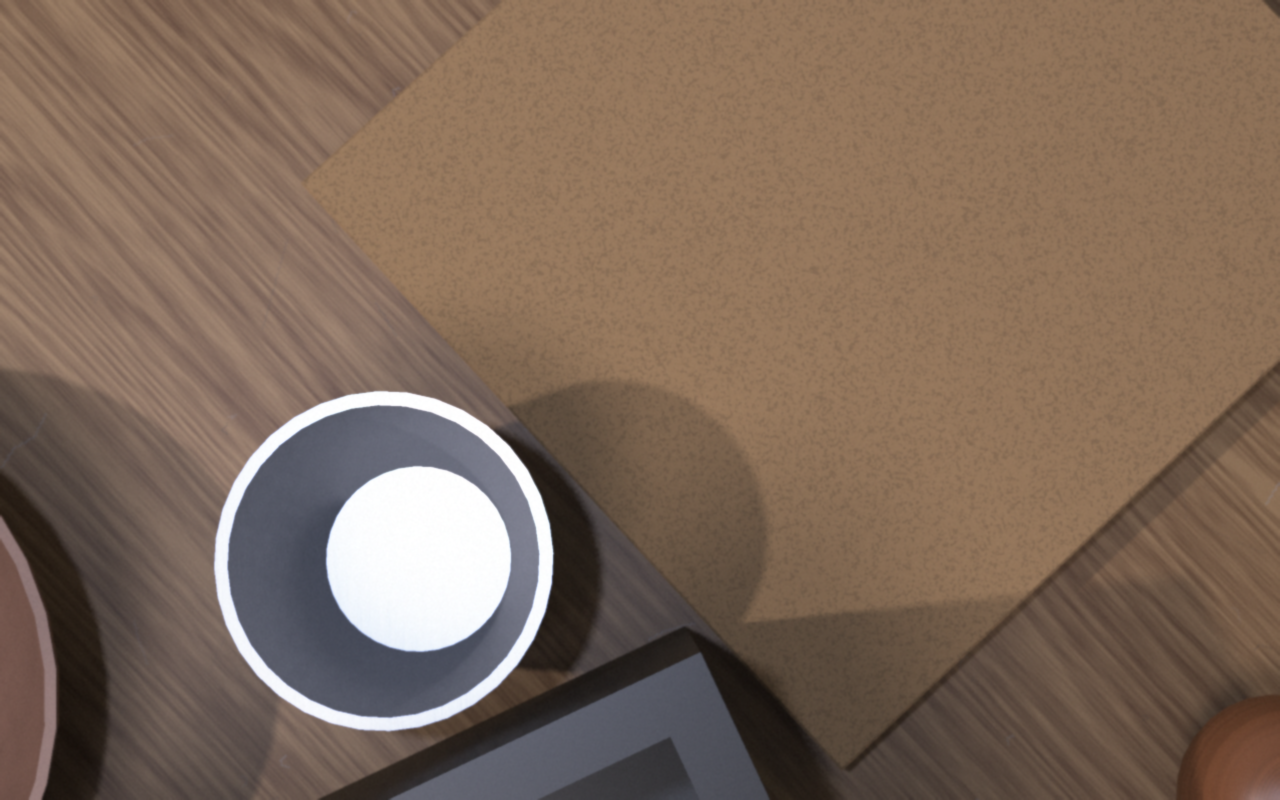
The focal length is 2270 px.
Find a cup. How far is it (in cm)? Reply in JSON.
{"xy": [383, 561], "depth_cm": 65.7}
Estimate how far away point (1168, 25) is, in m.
0.648
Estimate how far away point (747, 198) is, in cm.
64.5
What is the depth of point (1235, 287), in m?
0.643
